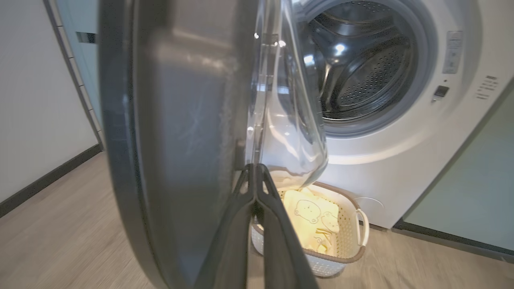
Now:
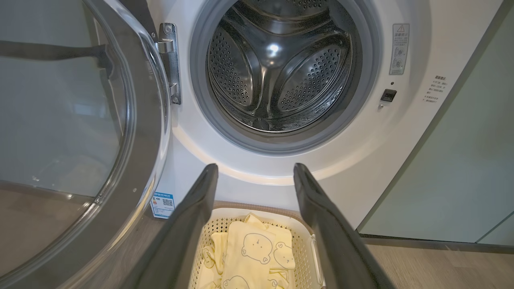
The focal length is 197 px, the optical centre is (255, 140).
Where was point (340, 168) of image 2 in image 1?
[390, 154]
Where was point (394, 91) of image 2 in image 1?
[447, 88]
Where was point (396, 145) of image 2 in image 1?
[447, 137]
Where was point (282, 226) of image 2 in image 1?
[331, 201]
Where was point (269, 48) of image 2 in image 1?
[335, 48]
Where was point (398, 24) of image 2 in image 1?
[453, 31]
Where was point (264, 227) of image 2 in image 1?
[315, 198]
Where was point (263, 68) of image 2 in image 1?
[328, 65]
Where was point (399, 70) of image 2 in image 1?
[452, 69]
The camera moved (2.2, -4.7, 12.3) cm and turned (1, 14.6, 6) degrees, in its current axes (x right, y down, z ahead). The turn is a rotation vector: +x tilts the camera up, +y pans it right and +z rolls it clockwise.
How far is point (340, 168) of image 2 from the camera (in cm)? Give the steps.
Same point in image 1: (390, 154)
Lens distortion: small
Without the rotation = (390, 154) rotated by (-1, -14.6, -6) degrees = (327, 145)
Disparity in y = 145 - 168 = -23 px
Pixels from centre = 145 - 140 = 5 px
Depth = (focal length × move down - pixels from centre × move ahead) / disparity = (197 × (-4.7) - 5 × 12.3) / (-23) = (-925.9 - 61.5) / (-23) = -987.4 / (-23) = 42.9 cm
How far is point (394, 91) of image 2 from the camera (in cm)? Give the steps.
Same point in image 1: (447, 88)
Lens distortion: too large to triangulate
Depth by eye ≈ 34.1 cm
